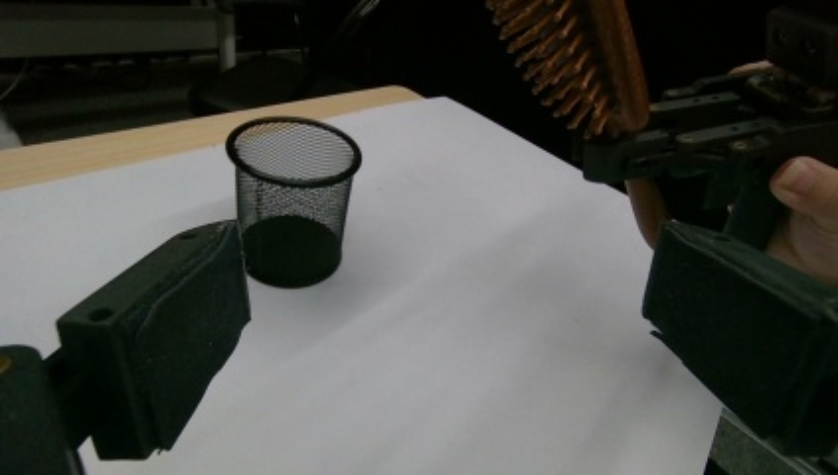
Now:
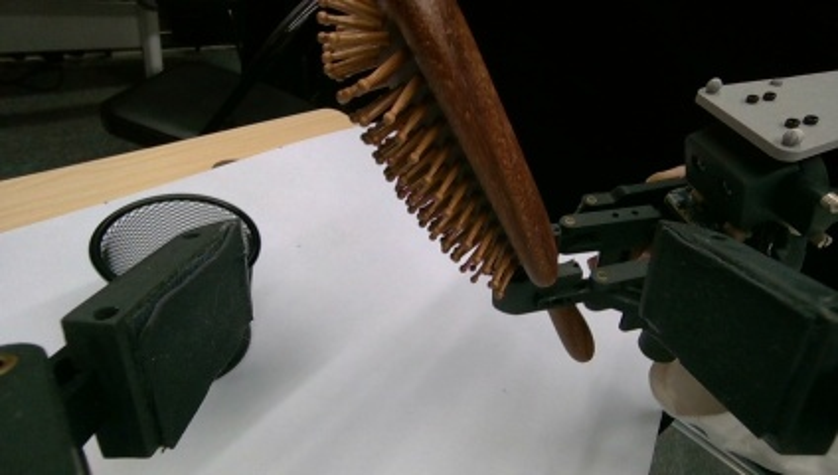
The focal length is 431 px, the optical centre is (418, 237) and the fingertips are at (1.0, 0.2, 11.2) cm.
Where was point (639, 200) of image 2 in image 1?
[720, 88]
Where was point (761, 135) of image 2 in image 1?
out of view
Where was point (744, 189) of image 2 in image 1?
[826, 40]
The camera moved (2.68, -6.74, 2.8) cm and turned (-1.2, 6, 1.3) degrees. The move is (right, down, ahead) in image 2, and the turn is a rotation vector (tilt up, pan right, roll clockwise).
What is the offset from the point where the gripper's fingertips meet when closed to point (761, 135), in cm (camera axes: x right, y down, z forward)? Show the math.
Match in image 1: out of view, so can't triangulate
Depth by eye ≈ 15.9 cm
Right of the camera ≈ 12.8 cm
Down from the camera ≈ -3.8 cm
Offset = (right, down, depth) - fingertips = (12.8, -3.8, 15.9) - (1.0, 0.2, 11.2) = (11.8, -4.0, 4.7) cm
Would closing now pinch that exact spot? no
